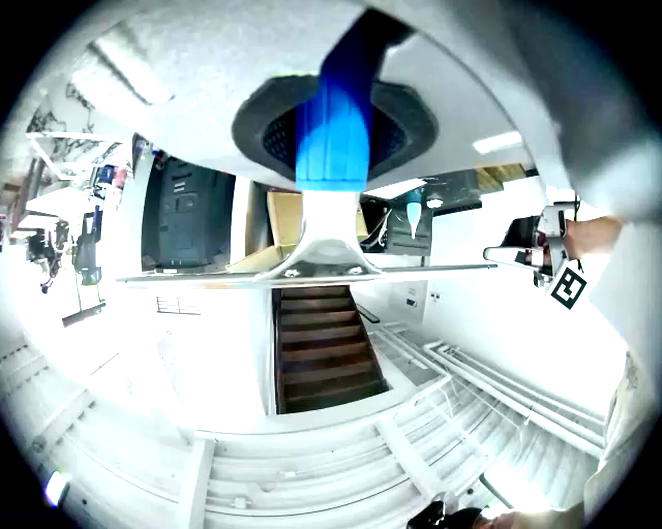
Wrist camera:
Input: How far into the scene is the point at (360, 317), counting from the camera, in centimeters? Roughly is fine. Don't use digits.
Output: two hundred twenty-nine centimetres
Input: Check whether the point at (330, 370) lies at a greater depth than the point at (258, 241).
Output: yes
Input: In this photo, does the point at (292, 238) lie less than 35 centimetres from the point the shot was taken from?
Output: no
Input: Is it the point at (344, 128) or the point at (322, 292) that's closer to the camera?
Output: the point at (344, 128)
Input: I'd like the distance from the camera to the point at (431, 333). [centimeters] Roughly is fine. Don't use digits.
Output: two hundred thirty-nine centimetres
